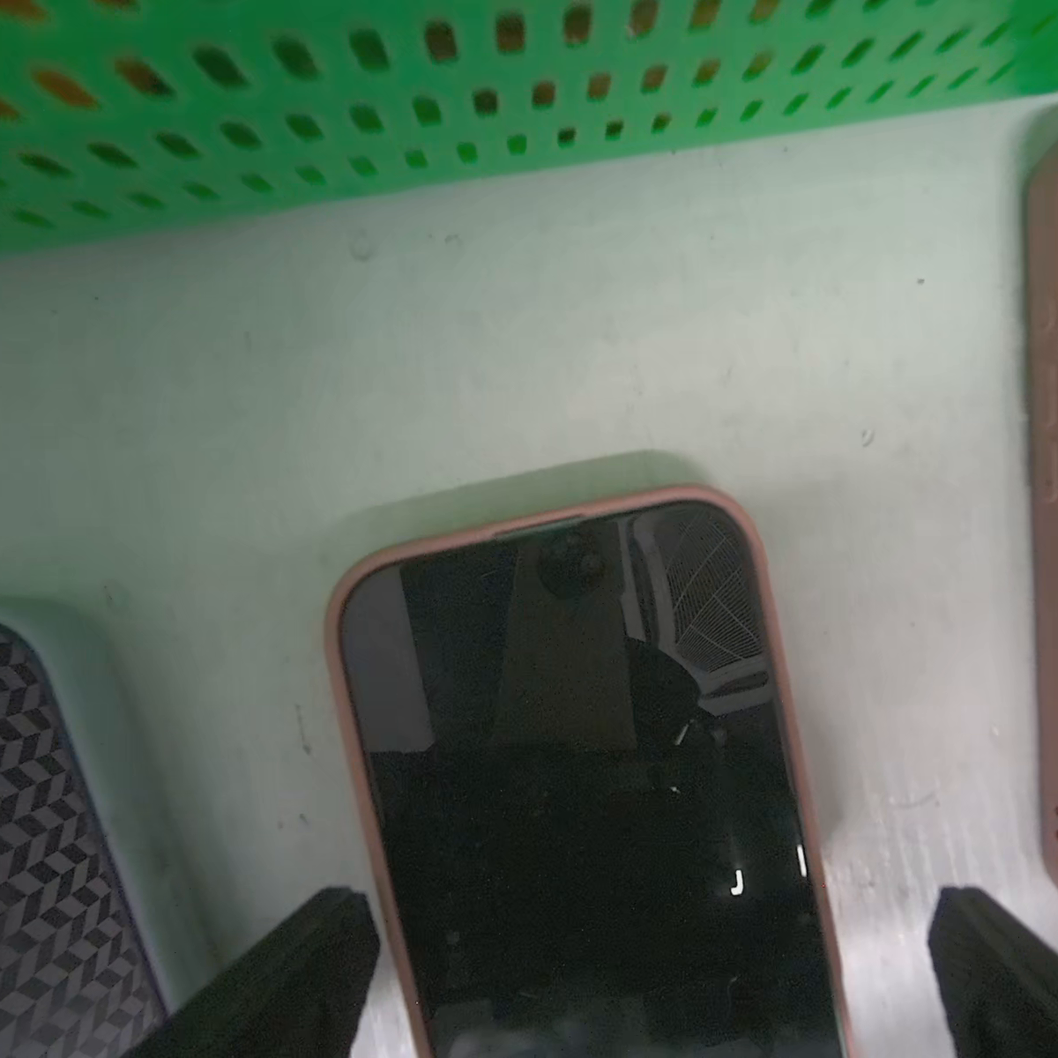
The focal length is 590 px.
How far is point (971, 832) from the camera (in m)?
0.120
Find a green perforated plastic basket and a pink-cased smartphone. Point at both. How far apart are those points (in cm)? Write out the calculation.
Green perforated plastic basket: pixel (544, 137), depth ≈ 9.6 cm
Pink-cased smartphone: pixel (590, 778), depth ≈ 10.3 cm
Offset in the image plane ≈ 10.0 cm
Depth offset = 10.3 - 9.6 = 0.7 cm
Straight-line distance = sqrt(offset in the image plane^2 + depth offset^2) = sqrt(10.0^2 + 0.7^2) = 10.0 cm
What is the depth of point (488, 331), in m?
0.108
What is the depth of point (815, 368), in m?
0.115
